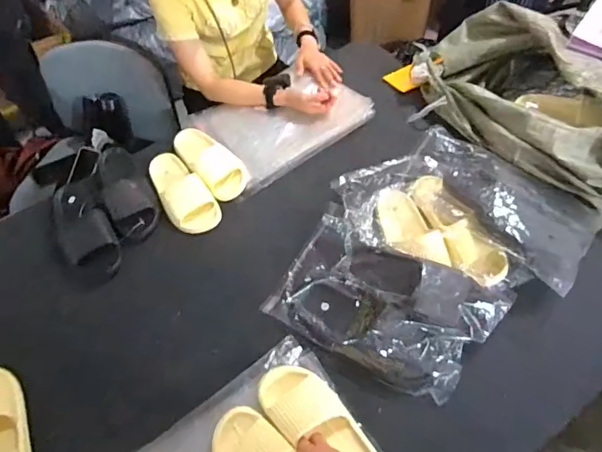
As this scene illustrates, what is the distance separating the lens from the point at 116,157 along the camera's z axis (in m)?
1.05

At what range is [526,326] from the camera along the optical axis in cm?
77.1

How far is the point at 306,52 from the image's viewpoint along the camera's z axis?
119.7 cm

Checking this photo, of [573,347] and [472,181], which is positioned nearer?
[573,347]

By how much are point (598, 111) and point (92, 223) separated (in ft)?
3.57

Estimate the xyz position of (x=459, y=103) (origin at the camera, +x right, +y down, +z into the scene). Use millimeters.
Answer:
(365, -282, 1011)

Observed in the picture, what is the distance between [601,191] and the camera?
85.5 cm

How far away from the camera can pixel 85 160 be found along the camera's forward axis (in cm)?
133.7

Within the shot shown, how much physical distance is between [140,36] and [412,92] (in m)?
1.50

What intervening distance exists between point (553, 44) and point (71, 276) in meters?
1.16

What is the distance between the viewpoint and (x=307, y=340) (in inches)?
31.84

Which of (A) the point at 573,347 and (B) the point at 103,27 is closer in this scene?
(A) the point at 573,347

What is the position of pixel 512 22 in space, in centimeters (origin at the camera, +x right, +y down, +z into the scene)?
(52.6, -50.5, 108.9)

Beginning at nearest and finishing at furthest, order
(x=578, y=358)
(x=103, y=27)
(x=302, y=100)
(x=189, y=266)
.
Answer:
(x=578, y=358)
(x=189, y=266)
(x=302, y=100)
(x=103, y=27)

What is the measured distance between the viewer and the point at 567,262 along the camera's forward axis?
2.505 feet

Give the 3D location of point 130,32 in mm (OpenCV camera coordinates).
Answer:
(-789, -893, 2028)

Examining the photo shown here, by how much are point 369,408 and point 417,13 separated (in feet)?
6.18

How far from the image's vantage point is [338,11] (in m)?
2.33

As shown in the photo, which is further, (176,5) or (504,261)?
(176,5)

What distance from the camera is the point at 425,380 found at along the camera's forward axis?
0.74 meters

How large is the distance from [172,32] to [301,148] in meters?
0.46

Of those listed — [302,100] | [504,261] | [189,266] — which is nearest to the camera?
[504,261]

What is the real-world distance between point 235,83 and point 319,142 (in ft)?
0.97
